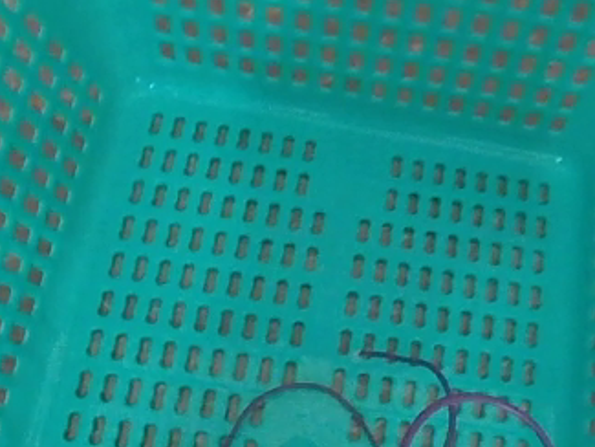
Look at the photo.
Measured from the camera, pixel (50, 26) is 25.7 cm away.
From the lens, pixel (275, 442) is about 25.8 cm away.
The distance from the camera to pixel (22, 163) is 25.3 cm.
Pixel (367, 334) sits 27.1 cm from the camera.
